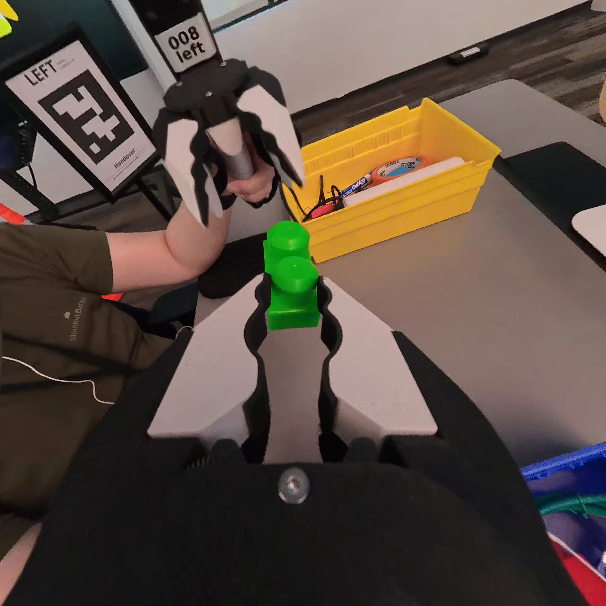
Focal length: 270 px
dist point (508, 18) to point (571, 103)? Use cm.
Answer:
Around 125.5 centimeters.
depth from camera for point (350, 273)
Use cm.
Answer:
Around 43.8 centimeters.
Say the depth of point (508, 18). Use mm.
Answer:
Around 2180 millimeters.
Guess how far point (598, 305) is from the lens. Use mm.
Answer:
Around 316 millimeters.
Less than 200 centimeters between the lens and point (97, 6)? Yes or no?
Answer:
Yes.
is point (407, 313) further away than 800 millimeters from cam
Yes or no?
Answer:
No.
